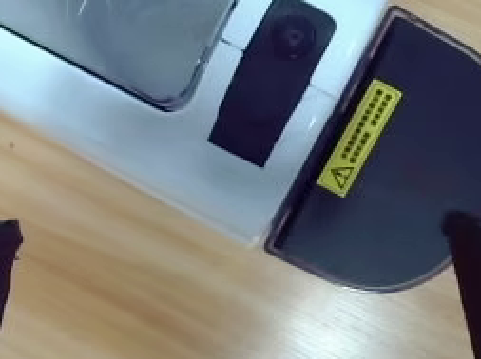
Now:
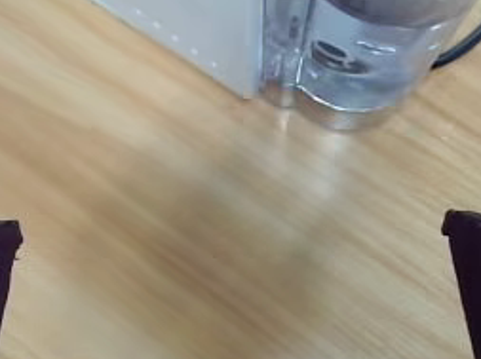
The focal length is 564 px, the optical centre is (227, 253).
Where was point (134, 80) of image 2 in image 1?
[169, 224]
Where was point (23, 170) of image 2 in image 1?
[102, 302]
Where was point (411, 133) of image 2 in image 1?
hidden
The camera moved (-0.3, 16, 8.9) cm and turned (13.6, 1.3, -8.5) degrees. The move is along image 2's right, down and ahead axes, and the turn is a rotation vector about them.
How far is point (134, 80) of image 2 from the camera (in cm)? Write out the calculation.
In image 1: (169, 224)
Lens distortion: small
With the camera's turn undone = (169, 224) rotated by (-13.6, -1.3, 8.5) degrees = (150, 349)
Shift in y = 349 − 80 = 269 px
Pixels from centre = 349 − 253 = 96 px
Depth = (focal length × move down − pixels from centre × move ahead) ÷ shift = (564 × 16 − 96 × 8.9) ÷ 269 = (9024 − 854.4) ÷ 269 = 8169.6 ÷ 269 = 30.4 cm
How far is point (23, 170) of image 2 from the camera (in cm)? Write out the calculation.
In image 1: (102, 302)
Lens distortion: small
With the camera's turn undone = (102, 302) rotated by (-13.6, -1.3, 8.5) degrees = (66, 421)
Shift in y = 421 − 170 = 251 px
Pixels from centre = 421 − 253 = 168 px
Depth = (focal length × move down − pixels from centre × move ahead) ÷ shift = (564 × 16 − 168 × 8.9) ÷ 251 = (9024 − 1495.2) ÷ 251 = 7528.8 ÷ 251 = 30.0 cm
